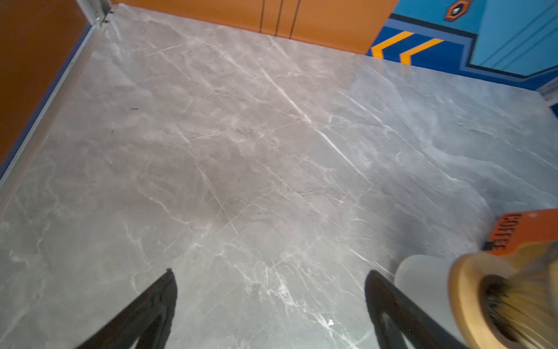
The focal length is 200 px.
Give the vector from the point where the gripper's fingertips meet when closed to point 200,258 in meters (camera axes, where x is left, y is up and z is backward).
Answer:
(0.090, -0.053, -0.153)

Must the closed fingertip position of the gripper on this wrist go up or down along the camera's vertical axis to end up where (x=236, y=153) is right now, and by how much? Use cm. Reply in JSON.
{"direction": "up", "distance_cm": 7.6}

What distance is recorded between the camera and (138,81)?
0.333 meters

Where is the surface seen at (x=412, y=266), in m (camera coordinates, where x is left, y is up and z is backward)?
(-0.188, -0.120, -0.260)

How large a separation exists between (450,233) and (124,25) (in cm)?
68.8

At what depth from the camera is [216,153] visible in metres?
0.307

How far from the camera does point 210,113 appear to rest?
0.334 m

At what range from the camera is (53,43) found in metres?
0.308

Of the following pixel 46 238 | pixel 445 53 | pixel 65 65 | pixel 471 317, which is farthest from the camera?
pixel 445 53

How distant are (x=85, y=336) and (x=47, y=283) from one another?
7.1 centimetres

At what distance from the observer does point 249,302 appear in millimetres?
239

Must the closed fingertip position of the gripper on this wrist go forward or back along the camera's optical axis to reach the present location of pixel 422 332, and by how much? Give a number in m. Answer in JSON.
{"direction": "back", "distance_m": 0.033}

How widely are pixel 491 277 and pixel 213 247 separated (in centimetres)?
30.8

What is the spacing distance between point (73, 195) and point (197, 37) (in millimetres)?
337

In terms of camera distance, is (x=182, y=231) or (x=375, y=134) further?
(x=375, y=134)

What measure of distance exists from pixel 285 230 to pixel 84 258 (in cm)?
24.5

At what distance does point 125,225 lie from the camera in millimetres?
247

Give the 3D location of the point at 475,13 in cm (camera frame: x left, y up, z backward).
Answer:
(-44.7, 32.2, -42.8)

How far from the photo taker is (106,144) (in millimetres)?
282

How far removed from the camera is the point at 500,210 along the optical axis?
0.367 meters

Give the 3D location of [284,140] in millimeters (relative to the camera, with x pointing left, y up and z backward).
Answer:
(-22, 49, -339)

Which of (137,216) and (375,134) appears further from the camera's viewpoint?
(375,134)

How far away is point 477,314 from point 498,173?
0.374 metres

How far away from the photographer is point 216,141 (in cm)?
31.5

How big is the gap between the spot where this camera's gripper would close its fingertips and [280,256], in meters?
0.181

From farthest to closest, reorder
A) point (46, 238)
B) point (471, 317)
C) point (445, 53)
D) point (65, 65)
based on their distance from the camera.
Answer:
point (445, 53) → point (65, 65) → point (46, 238) → point (471, 317)

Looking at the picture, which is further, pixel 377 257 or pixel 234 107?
pixel 234 107
